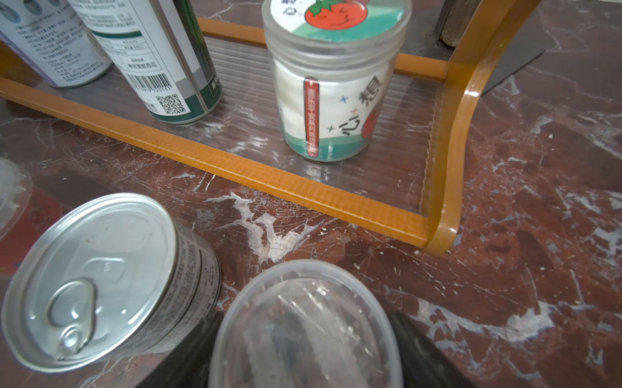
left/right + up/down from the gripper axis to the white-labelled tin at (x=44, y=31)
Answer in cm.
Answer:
To line the gripper up with the white-labelled tin at (x=44, y=31) in its own frame, it should move 24.2 centimeters to the left and 12.5 centimeters up.
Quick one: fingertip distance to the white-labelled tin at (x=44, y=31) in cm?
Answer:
The fingertips are 32.6 centimeters from the white-labelled tin at (x=44, y=31).
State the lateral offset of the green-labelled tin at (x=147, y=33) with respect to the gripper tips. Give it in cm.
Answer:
10.8 centimeters to the left to line up with the green-labelled tin at (x=147, y=33).
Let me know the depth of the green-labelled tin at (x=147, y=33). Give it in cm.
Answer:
Approximately 14.8 centimeters.
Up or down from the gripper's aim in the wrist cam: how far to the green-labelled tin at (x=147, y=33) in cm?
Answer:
About 11.4 centimeters up.
